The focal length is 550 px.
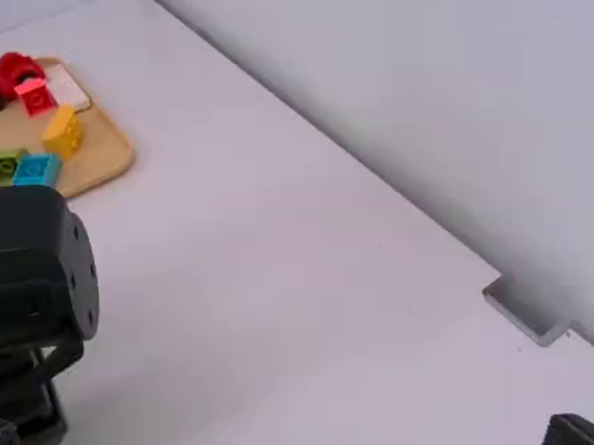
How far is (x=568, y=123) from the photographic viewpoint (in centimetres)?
37.9

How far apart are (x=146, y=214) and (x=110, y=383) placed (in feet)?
0.574

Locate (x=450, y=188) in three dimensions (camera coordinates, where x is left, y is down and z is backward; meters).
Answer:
(-0.140, -0.031, -0.506)

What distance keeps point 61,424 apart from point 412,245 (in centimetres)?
31.6

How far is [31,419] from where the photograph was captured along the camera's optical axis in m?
0.281

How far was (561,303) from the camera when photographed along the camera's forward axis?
45.1 centimetres

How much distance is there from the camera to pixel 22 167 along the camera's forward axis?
0.537 m

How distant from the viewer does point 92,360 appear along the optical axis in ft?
1.359

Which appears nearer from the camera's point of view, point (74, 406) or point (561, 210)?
point (74, 406)

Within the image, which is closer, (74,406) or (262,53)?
(74,406)

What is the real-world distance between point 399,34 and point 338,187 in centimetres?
15.0

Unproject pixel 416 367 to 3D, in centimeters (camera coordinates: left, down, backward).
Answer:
(-8.9, 10.9, -40.5)

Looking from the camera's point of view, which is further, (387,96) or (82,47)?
(82,47)

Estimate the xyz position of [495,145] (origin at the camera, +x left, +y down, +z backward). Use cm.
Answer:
(-15.8, -6.1, -44.0)

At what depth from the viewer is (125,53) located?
72.5 cm

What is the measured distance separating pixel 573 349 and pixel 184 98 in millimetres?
484

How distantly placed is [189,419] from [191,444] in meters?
0.018

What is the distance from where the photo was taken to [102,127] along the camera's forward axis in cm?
61.1

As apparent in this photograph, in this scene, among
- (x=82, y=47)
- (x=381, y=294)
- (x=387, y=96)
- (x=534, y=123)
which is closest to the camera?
(x=534, y=123)

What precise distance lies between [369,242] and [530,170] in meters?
0.145

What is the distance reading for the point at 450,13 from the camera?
0.422 metres

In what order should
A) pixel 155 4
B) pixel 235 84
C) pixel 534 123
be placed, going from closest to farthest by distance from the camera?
1. pixel 534 123
2. pixel 235 84
3. pixel 155 4

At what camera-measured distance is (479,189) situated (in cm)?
47.7
